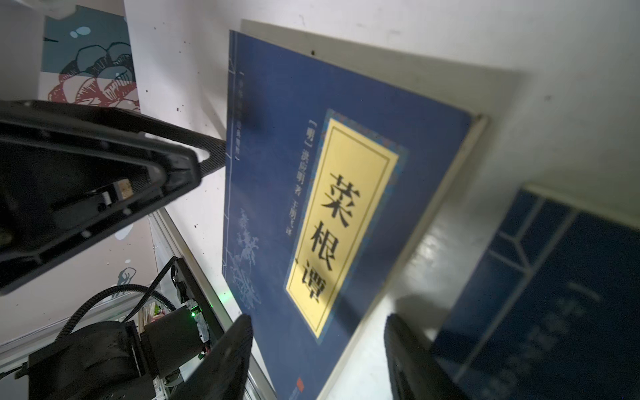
* **the book at (347, 152) forward offset from the jaw tips along the gripper's pointing direction:** 0.6in.
* **the book at (347, 152) left-right offset relative to the gripper:** 0.5in to the right.
* **Cam view up-or-down from the gripper axis for the book at (347, 152):** Up.
